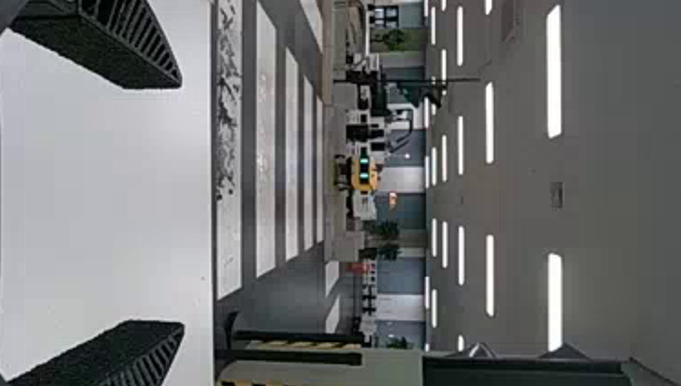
Prompt: Is the point at (627, 62) out past 6 ft from the camera?
Response: Yes.

Prompt: 5 ft: is the point at (263, 308) farther than that from the camera?
Response: Yes.

Prompt: Need the farther of the point at (405, 244) and the point at (152, 275) from the camera. Tell me briefly.
Response: The point at (405, 244) is farther.

Prompt: please estimate depth for the point at (294, 203)
Tell me briefly.
Response: About 14.6 ft.

